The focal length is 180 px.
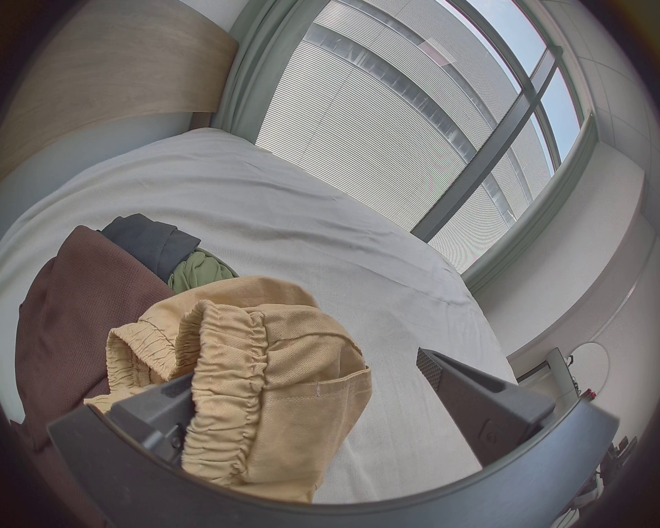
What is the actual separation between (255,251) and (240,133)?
2.834ft

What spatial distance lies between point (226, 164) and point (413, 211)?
127.7cm

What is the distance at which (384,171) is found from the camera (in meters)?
1.07

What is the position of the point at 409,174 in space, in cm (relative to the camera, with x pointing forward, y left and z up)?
(109.2, -55.0, 62.2)

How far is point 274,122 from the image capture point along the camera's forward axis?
2.703 feet

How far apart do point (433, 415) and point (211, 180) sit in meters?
0.74

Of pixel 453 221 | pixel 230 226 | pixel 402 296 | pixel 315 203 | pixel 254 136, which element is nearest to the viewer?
pixel 230 226

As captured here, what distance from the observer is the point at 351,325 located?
31.7 centimetres

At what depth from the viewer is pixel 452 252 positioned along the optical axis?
143.1cm

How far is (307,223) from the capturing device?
19.25 inches

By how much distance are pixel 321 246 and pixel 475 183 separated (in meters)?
1.30

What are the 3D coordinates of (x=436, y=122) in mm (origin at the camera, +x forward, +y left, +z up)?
(847, -685, 913)

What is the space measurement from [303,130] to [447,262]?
4.593 feet

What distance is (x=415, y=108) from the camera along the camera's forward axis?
2.625 ft

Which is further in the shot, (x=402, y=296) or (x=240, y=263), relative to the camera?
(x=402, y=296)

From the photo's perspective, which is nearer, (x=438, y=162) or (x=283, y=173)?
(x=283, y=173)

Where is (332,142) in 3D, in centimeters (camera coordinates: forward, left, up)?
(93.7, -1.3, 72.4)

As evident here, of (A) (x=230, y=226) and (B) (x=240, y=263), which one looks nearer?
(B) (x=240, y=263)

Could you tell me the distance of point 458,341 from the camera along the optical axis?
0.49 metres

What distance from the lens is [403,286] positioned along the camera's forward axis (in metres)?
0.53

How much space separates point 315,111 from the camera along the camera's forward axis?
811 mm

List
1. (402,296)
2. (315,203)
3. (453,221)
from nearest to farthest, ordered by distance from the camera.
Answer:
(402,296), (315,203), (453,221)

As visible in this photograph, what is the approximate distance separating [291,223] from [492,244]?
1.93 metres
